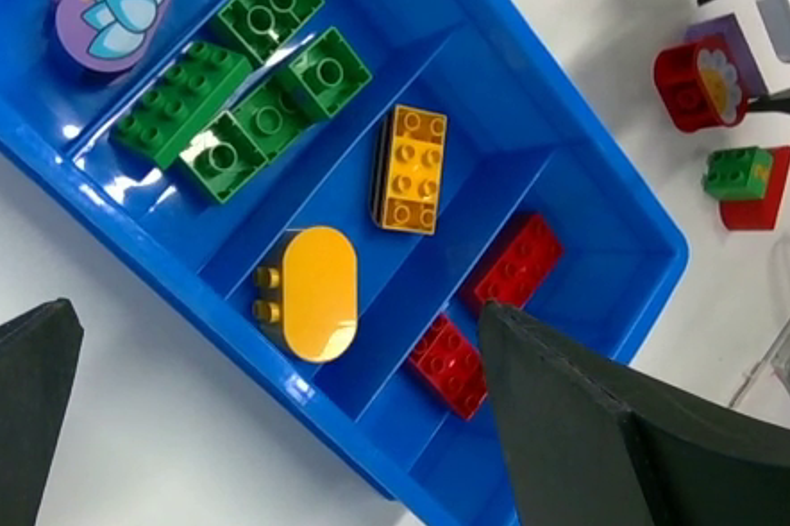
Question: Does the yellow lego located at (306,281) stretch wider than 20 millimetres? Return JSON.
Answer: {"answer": true}

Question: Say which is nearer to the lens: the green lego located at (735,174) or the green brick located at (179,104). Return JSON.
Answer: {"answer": "green brick"}

